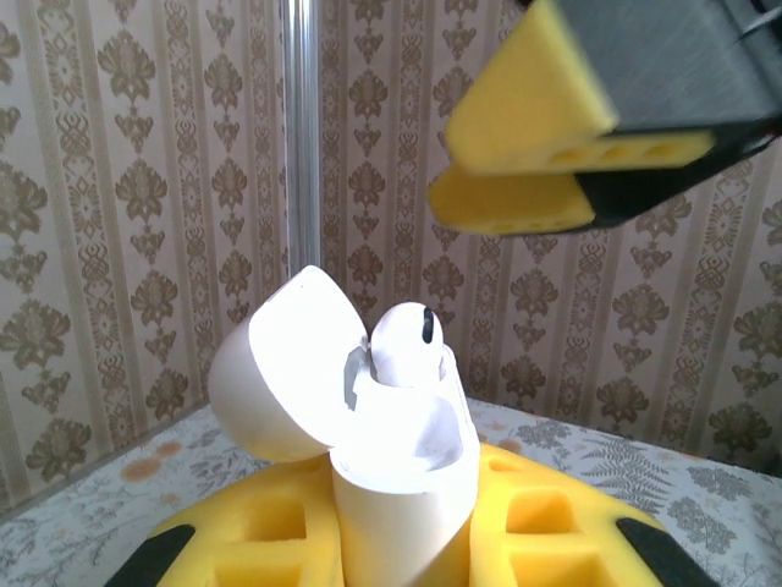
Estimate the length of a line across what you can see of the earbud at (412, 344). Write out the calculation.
Actual size ≈ 1.4 cm
Endpoints: (370, 344), (442, 344)
Apparent size = 442 - 370 = 72 px
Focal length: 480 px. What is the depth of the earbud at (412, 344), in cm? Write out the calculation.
Distance = focal length × actual size / apparent size = 480 × 1.4 / 72 = 9.3 cm
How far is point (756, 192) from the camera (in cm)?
54.2
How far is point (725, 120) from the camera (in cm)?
10.1
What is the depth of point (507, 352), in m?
0.731
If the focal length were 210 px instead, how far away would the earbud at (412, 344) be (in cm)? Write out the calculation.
Distance = focal length × actual size / apparent size = 210 × 1.4 / 72 = 4.1 cm
